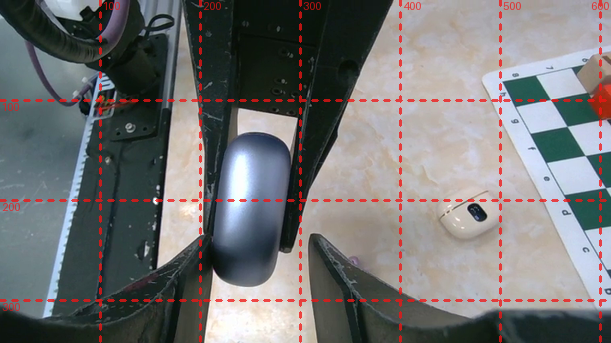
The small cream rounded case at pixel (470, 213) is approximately 0.054 metres in width.
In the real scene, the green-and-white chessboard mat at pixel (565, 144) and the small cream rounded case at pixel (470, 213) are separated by 0.140 metres, point to point.
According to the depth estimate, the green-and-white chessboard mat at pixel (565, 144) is 0.355 metres from the camera.
